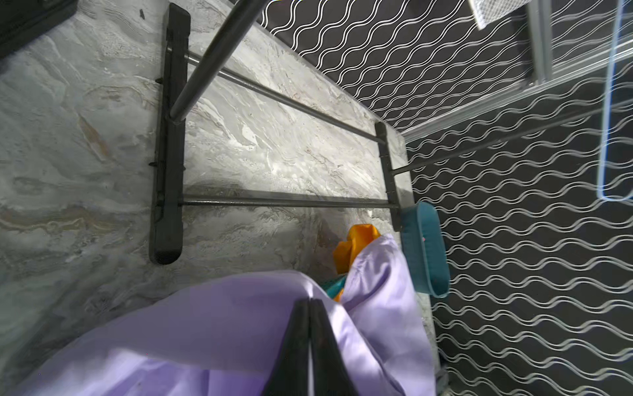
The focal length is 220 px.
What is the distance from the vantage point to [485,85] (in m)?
0.67

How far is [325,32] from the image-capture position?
502mm

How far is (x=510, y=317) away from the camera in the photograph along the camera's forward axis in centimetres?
59.0

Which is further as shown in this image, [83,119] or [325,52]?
[325,52]

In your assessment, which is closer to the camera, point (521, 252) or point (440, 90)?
point (521, 252)

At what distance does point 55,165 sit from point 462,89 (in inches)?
35.32

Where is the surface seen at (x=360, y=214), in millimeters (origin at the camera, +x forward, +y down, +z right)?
(546, 62, 121)

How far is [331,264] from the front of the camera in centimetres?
43.8

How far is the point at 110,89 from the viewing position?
25.1 centimetres

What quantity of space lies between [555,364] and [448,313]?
0.23 m

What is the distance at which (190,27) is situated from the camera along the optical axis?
0.31 metres

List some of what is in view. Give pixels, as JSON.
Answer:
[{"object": "pale lilac fabric shorts", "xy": [205, 326]}, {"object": "dark teal plastic tray", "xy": [426, 250]}]

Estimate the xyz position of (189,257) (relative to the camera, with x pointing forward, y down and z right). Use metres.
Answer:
(0.271, 0.080, -0.150)

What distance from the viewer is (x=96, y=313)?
207mm

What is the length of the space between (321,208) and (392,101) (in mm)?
475

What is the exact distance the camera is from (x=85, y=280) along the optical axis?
8.17 inches

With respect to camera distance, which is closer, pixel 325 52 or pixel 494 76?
pixel 325 52

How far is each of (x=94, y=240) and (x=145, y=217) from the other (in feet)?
0.15
